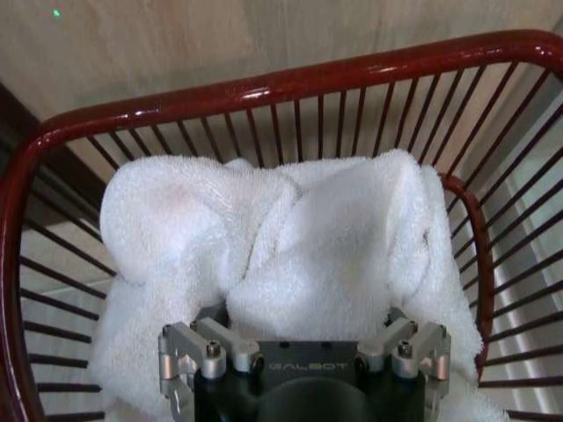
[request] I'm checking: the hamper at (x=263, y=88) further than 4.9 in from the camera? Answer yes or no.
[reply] Yes
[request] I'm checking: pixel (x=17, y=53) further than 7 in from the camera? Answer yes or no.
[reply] Yes
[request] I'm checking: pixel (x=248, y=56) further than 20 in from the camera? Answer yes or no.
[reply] No
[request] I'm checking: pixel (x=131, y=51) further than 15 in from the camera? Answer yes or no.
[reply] No
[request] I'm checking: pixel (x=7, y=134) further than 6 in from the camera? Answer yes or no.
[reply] Yes
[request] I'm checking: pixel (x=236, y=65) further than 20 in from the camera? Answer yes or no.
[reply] No
